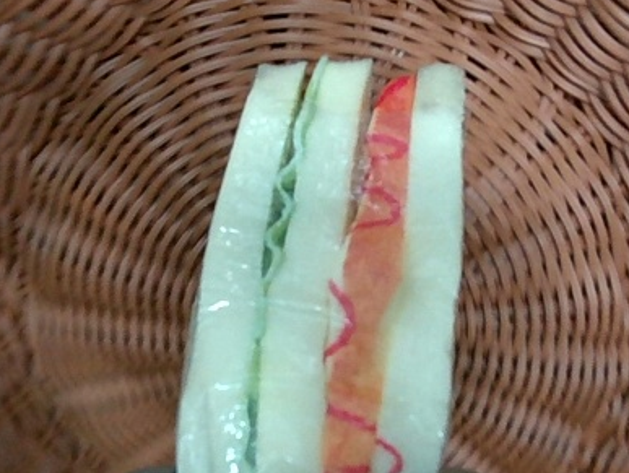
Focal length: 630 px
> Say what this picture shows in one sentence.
A sandwich in clear plastic wrap, with green and orange-red fillings between pale slices, sits in a brown woven basket.
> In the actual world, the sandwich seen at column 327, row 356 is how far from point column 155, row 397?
In the real scene, the sandwich seen at column 327, row 356 and point column 155, row 397 are separated by 0.135 m, point to point.
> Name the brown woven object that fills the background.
A wicker basket
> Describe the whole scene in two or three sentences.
A layered sandwich wrapped in clear plastic is seen close up against the inside of a brown wicker basket. It has three pale slices, with a wavy green layer in one gap and an orange layer with red squiggles in the other. The basket's weave fills the rest of the view.
